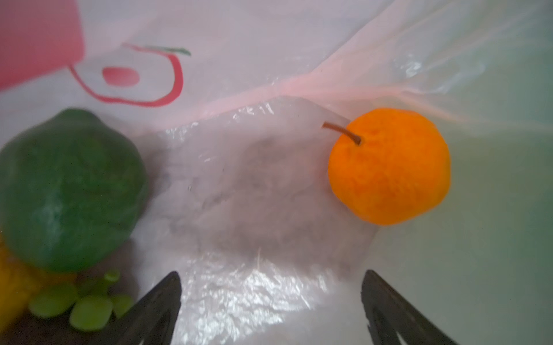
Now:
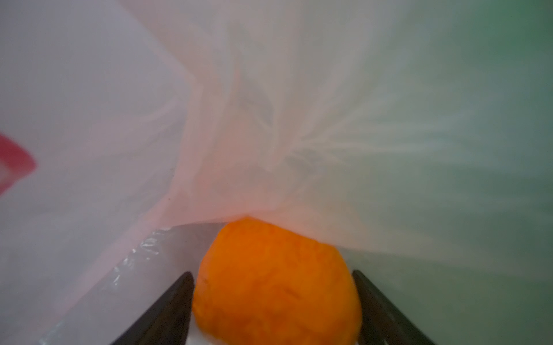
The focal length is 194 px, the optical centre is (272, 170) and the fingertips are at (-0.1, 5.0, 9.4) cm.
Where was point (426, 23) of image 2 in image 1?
out of view
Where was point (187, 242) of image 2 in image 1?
[299, 116]
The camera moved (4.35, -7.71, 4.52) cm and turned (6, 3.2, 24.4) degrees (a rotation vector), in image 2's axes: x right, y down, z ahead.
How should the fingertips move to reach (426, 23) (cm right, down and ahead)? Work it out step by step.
Match in image 1: out of view, so can't triangulate
Estimated depth: about 13.0 cm
Right of the camera: about 10.4 cm
Down from the camera: about -9.3 cm
From the fingertips = (right, down, depth) - fingertips = (10.4, -9.3, 13.0) - (-0.1, 5.0, 9.4) = (10.5, -14.3, 3.6) cm
Would the fingertips close on that exact spot? no
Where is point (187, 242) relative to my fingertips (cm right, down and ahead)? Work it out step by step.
Match in image 1: (299, 116)
Lens distortion: small
Corrected for the turn = (299, 116) rotated by (-6, -3.2, -24.4) degrees = (268, 133)
Parallax in y = 133 - 242 = -109 px
Pixels from centre = 133 - 170 = -37 px
Depth = (focal length * move down - pixels from centre * move ahead) / parallax = (194 * (-7.71) - (-37) * 4.52) / (-109) = (-1495.74 - (-167.24)) / (-109) = -1328.5 / (-109) = 12.2 cm
Right of the camera: about -5.3 cm
Down from the camera: about 4.2 cm
From the fingertips = (right, down, depth) - fingertips = (-5.3, 4.2, 12.2) - (-0.1, 5.0, 9.4) = (-5.2, -0.8, 2.8) cm
Would the fingertips close on that exact spot? no
